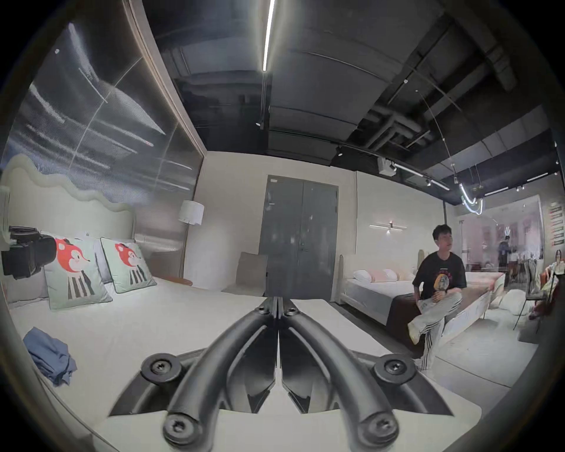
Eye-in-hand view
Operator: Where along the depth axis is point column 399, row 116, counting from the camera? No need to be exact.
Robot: approximately 2.3 m
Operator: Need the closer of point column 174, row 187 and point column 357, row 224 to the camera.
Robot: point column 174, row 187
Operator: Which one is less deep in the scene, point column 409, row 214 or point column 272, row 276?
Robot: point column 272, row 276
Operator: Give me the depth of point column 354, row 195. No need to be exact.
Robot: approximately 3.3 m
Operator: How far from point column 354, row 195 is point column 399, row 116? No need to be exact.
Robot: approximately 2.0 m
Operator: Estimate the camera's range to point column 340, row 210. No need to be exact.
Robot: approximately 3.2 m
